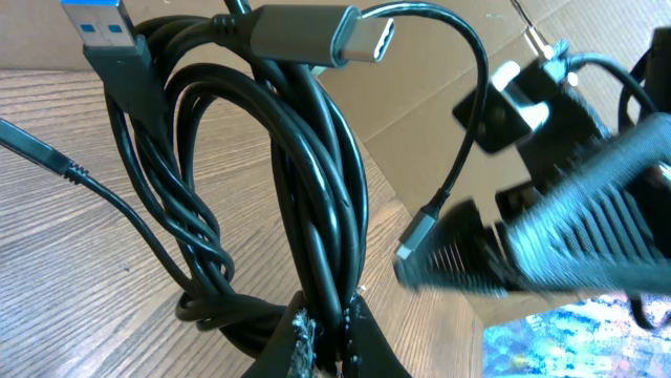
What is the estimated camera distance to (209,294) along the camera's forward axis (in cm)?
13.7

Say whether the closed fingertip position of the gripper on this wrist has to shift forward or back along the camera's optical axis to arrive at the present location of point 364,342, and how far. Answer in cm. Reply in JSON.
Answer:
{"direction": "back", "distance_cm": 3.0}

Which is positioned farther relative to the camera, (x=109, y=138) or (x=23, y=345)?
(x=109, y=138)

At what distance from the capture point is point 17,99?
309mm

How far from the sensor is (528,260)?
0.112m

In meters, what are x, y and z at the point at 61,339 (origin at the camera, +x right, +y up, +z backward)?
(-0.204, -0.111, -0.251)

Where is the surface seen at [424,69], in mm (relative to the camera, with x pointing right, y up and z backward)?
(203, 278, -790)

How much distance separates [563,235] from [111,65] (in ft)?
0.498

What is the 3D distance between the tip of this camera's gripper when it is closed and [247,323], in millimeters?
45

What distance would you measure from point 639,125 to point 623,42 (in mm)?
719

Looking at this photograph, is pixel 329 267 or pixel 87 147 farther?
pixel 87 147

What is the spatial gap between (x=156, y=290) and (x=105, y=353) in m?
0.065

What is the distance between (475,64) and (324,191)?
0.782 m

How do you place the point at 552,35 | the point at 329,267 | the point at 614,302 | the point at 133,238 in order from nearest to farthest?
the point at 329,267 < the point at 133,238 < the point at 552,35 < the point at 614,302

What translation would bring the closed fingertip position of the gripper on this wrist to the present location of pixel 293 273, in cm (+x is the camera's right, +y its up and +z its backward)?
(-5.9, -8.1, -37.3)

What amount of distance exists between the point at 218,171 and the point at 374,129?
0.512 metres

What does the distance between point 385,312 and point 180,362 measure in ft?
1.203

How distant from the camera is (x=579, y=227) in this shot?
0.384 ft

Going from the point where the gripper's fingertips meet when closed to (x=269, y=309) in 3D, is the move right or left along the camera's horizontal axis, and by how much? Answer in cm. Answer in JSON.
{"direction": "left", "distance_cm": 2.3}

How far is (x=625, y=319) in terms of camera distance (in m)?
0.777

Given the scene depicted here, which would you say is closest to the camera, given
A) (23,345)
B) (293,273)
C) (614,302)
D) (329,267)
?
(329,267)

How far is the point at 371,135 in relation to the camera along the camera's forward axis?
34.96 inches

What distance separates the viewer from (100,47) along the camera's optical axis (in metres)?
0.090

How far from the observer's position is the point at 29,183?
284 mm

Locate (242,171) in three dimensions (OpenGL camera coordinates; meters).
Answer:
(-0.135, 0.026, -0.491)

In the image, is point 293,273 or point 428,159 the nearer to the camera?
point 293,273

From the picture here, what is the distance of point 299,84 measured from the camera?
0.283 feet
